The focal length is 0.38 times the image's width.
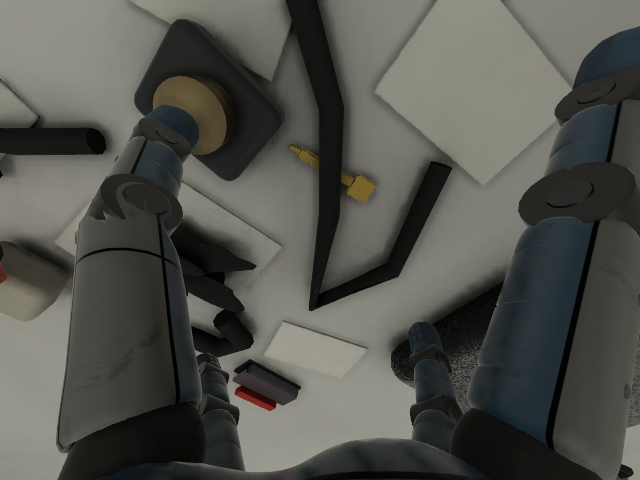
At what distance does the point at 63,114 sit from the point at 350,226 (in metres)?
0.222

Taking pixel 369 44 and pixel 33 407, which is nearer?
pixel 369 44

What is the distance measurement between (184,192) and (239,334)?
15.3cm

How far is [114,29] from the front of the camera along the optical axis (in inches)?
6.12

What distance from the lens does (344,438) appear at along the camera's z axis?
457 mm

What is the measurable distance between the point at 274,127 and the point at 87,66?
5.14 inches

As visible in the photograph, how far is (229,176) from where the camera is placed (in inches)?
6.55

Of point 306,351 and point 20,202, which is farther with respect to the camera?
point 306,351

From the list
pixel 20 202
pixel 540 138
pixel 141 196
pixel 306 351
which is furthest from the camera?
pixel 306 351

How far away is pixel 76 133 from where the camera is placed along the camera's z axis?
6.80 inches

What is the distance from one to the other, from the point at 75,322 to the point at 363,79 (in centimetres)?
18.1

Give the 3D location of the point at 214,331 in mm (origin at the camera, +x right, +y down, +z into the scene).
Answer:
(-124, 107, 307)

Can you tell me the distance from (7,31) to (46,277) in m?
0.185

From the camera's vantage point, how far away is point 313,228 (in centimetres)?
22.6

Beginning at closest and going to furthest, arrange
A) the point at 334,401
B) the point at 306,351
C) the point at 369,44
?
the point at 369,44
the point at 306,351
the point at 334,401

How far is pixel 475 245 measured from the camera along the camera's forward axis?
23.0 cm

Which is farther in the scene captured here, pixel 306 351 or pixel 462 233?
pixel 306 351

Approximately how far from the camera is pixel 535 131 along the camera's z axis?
0.176 meters

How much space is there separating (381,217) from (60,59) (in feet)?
0.790

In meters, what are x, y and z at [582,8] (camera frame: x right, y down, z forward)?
(0.144, -0.127, 0.144)

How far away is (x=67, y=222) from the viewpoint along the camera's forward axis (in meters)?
0.231

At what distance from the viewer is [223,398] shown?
0.415ft

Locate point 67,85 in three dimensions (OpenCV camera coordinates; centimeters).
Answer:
(-16.6, -10.2, 17.2)
